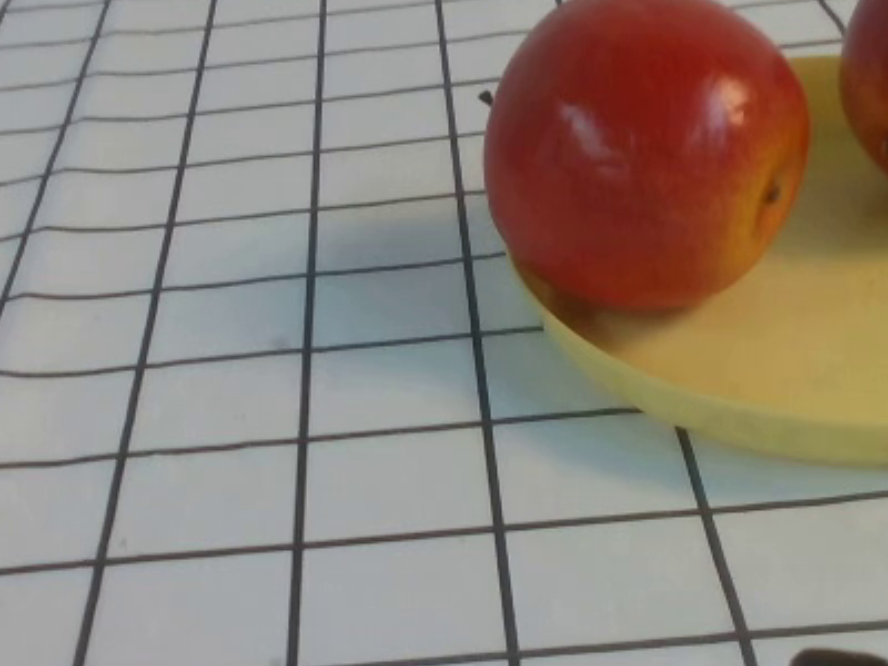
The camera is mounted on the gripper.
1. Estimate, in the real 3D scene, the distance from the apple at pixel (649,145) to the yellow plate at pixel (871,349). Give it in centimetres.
Roughly 8.2 cm in a straight line.
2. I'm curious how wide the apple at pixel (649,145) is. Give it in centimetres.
My estimate is 8.0 cm.
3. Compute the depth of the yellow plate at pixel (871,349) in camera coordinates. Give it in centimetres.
Estimated at 34.7 cm.
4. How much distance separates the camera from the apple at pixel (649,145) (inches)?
I'd say 12.6 in.
